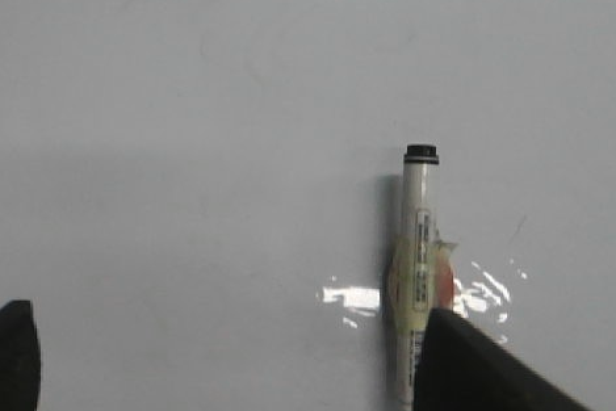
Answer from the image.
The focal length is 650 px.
(1) Does the marker @ (420, 284) lie closer than 260 millimeters to the tips of the claw? True or false?
Solution: True
